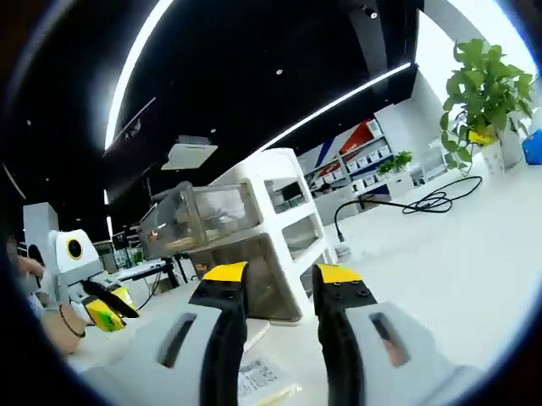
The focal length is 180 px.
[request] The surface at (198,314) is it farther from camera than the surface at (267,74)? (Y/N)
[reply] N.
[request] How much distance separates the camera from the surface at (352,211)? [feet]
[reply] 3.1
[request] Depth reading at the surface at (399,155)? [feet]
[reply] 8.5
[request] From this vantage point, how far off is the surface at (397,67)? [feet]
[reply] 7.9
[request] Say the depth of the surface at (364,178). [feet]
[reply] 14.9
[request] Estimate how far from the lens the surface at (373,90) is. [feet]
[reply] 11.3
